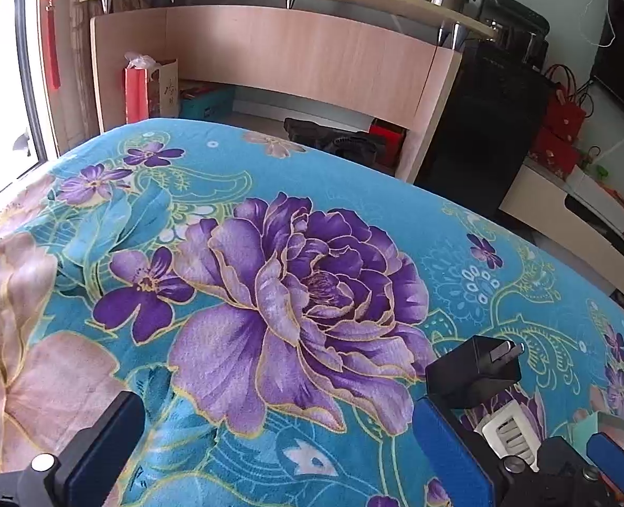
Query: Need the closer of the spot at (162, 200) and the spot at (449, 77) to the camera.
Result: In the comparison between the spot at (162, 200) and the spot at (449, 77), the closer to the camera is the spot at (162, 200).
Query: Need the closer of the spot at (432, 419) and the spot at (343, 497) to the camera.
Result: In the comparison between the spot at (432, 419) and the spot at (343, 497), the closer to the camera is the spot at (432, 419).
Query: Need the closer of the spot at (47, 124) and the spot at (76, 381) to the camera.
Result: In the comparison between the spot at (47, 124) and the spot at (76, 381), the closer to the camera is the spot at (76, 381).
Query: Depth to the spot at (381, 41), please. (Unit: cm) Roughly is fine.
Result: Along the camera's viewing axis, the spot at (381, 41) is 106 cm out.
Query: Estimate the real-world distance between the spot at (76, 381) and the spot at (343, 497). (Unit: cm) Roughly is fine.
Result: The straight-line distance between the spot at (76, 381) and the spot at (343, 497) is 16 cm.
